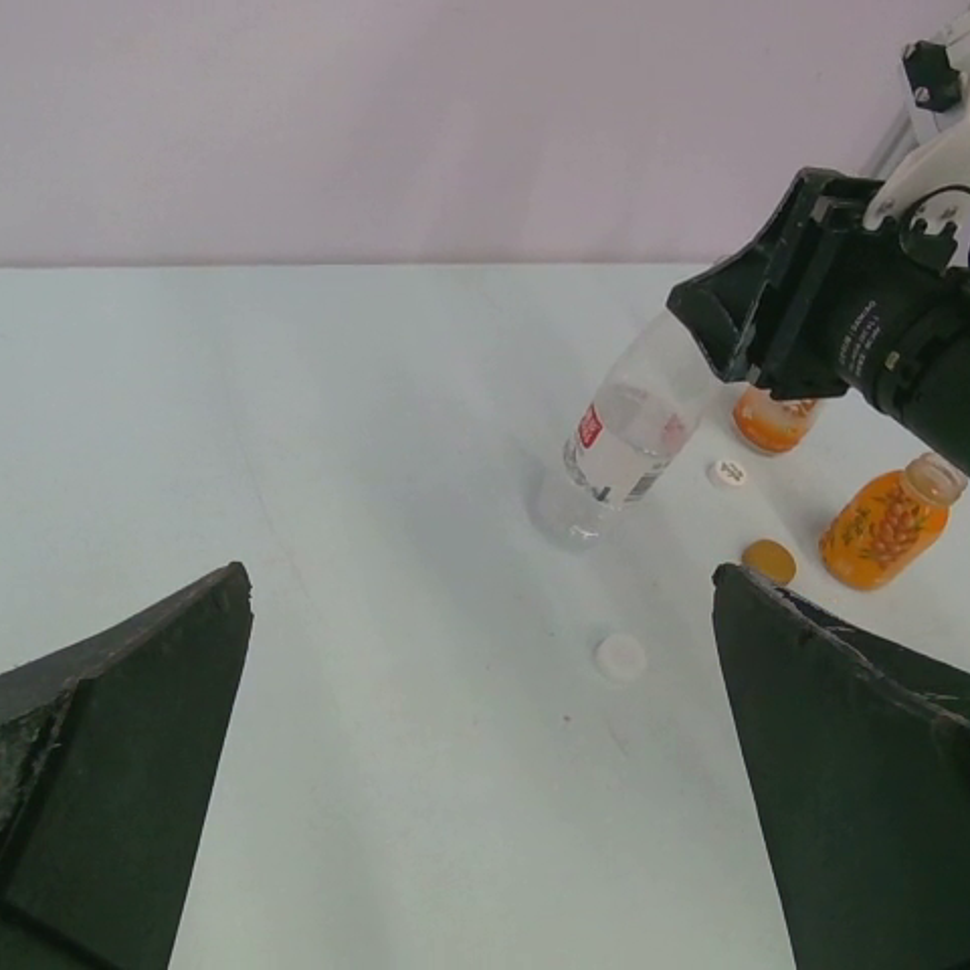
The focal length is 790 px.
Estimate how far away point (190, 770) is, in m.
0.120
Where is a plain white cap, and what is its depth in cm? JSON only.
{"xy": [621, 655], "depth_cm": 52.0}
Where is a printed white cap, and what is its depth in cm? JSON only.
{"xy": [728, 471], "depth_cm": 66.5}
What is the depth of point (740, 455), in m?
0.690
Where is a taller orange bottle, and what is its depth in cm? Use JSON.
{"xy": [888, 522], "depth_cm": 57.7}
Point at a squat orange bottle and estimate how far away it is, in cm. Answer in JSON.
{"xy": [772, 421], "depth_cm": 67.2}
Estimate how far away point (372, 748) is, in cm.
43.9
